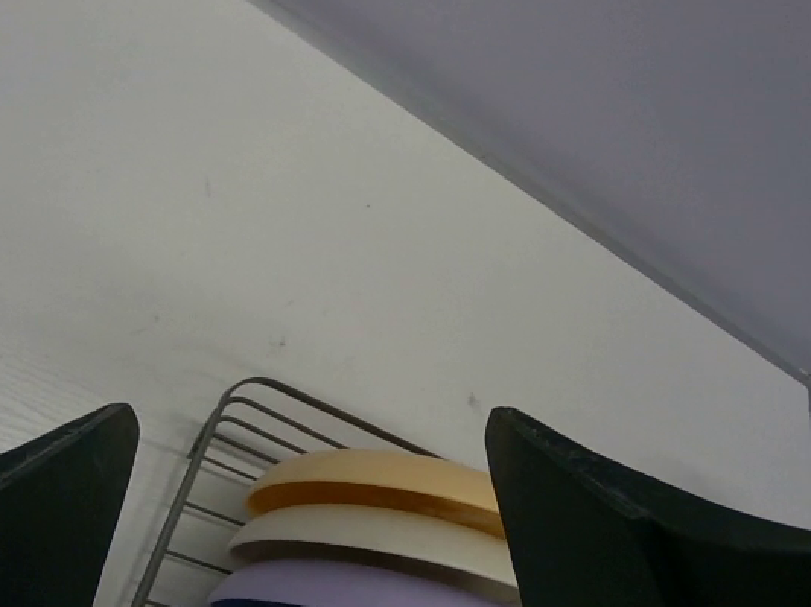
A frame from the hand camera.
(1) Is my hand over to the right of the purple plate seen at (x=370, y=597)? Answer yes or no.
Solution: No
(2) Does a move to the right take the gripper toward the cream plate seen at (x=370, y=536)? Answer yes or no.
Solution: Yes
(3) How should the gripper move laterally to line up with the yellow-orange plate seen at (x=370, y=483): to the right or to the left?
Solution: Right
